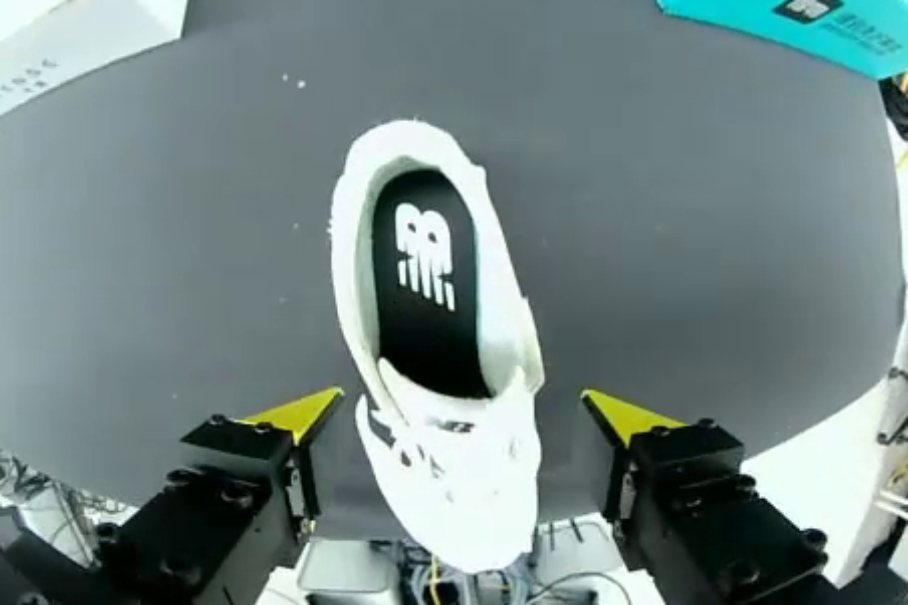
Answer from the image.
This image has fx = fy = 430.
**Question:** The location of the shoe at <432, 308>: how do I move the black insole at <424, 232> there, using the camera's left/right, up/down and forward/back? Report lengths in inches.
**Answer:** Right 0.2 inches; down 1.6 inches; forward 0.1 inches.

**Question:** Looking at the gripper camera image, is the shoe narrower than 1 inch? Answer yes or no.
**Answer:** No.

